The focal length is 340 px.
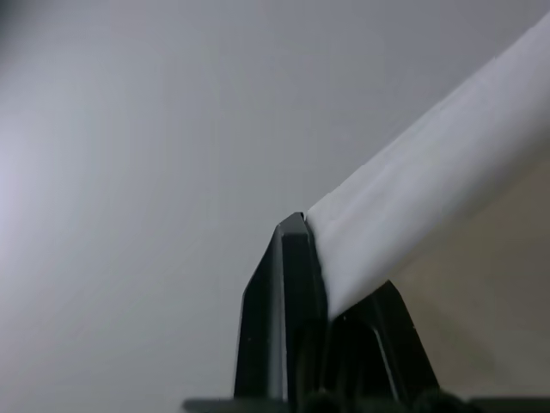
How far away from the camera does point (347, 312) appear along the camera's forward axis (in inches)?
2.53

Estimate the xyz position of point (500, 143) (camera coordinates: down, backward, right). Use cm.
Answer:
(-1.6, -8.7, 5.8)

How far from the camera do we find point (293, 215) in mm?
85

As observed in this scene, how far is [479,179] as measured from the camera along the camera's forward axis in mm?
88

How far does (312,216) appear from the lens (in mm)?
85

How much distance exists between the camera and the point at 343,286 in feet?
0.210

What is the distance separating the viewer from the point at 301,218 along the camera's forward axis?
0.269 ft

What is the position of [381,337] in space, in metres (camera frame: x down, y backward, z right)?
(0.024, -0.061, 0.019)

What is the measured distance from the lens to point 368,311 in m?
0.064

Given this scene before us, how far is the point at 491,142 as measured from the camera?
0.087 metres

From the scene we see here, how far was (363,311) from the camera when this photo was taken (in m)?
0.064

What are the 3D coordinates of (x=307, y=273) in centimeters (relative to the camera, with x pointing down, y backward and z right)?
(1.3, -6.5, 0.6)
